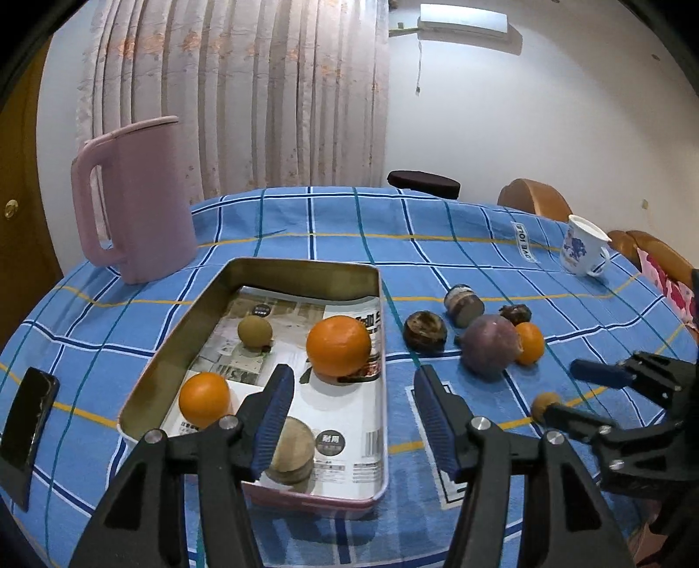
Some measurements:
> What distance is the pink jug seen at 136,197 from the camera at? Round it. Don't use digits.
Nine inches
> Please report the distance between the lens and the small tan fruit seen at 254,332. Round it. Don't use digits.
Eight inches
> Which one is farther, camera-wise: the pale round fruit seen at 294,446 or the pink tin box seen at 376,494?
The pale round fruit
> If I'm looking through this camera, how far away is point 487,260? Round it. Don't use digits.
Fifteen inches
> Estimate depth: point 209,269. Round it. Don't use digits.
Twelve inches
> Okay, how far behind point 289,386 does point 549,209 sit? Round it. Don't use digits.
Thirty-nine inches
